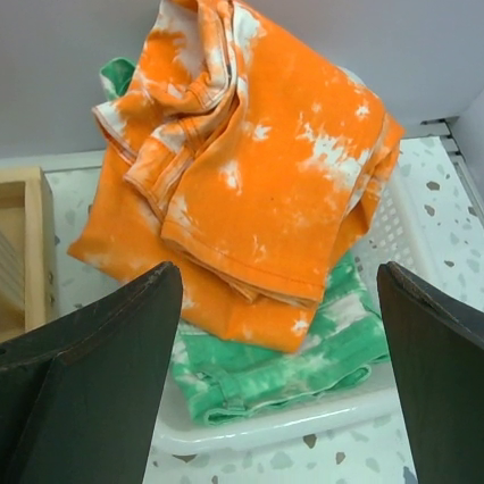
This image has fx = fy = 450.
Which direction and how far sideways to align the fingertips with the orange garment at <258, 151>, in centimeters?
Left: 1.9 centimeters.

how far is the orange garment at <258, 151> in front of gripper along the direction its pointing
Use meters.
0.208 meters.

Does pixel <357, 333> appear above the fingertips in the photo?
No.

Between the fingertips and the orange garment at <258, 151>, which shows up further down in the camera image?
The fingertips.

